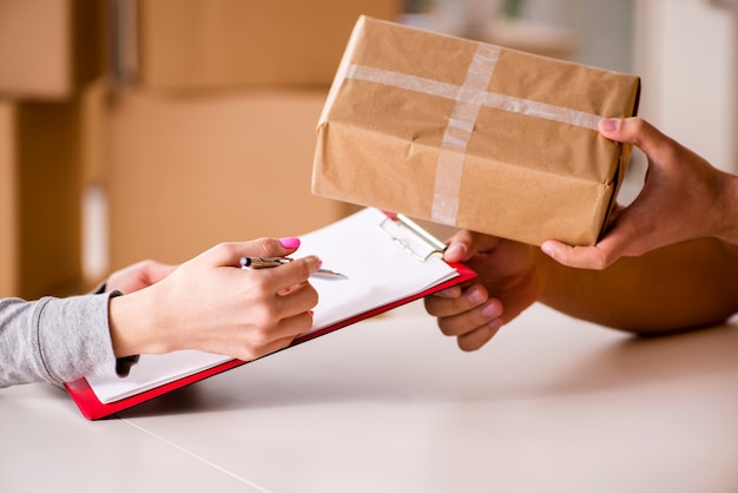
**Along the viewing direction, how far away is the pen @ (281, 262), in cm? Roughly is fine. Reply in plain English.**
The camera sees the pen @ (281, 262) at a depth of 106 cm.

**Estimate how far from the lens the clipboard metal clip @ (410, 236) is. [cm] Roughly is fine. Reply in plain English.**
The clipboard metal clip @ (410, 236) appears at a camera distance of 120 cm.

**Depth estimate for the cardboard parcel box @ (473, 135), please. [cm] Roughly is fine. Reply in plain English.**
The camera sees the cardboard parcel box @ (473, 135) at a depth of 107 cm.

